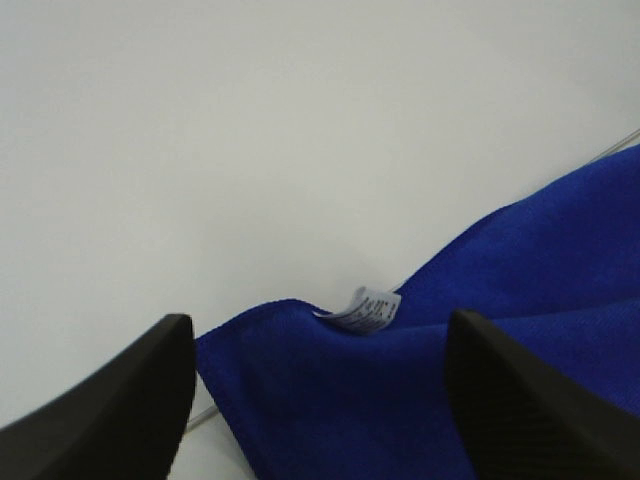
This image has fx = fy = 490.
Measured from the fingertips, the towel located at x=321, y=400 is 9 cm away.
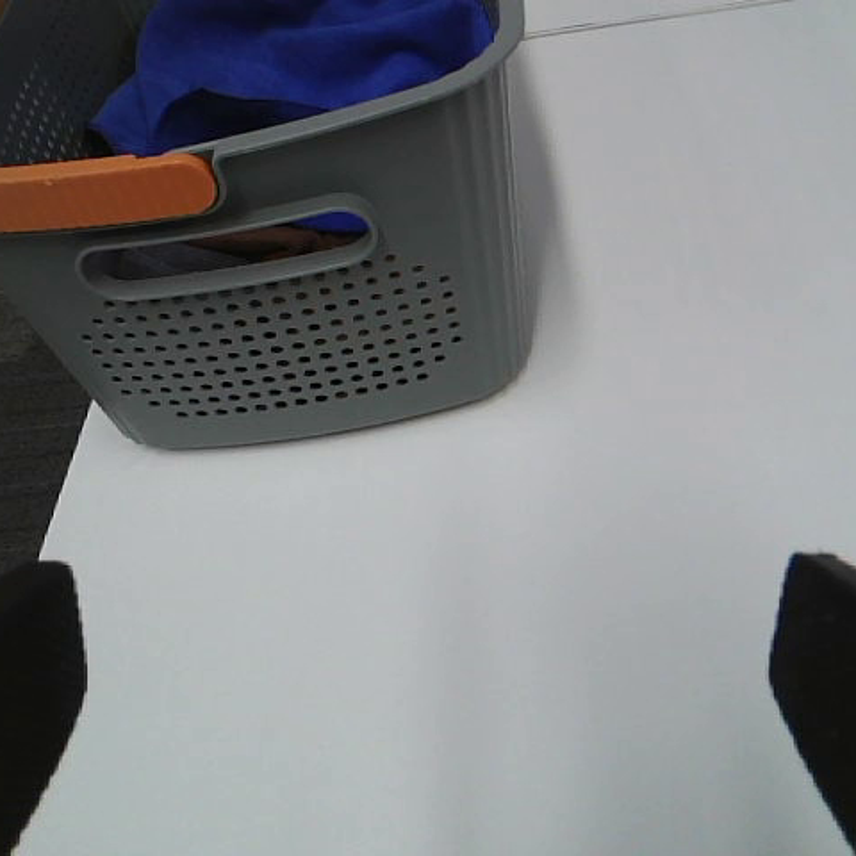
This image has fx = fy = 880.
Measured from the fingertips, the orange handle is 25 cm away.
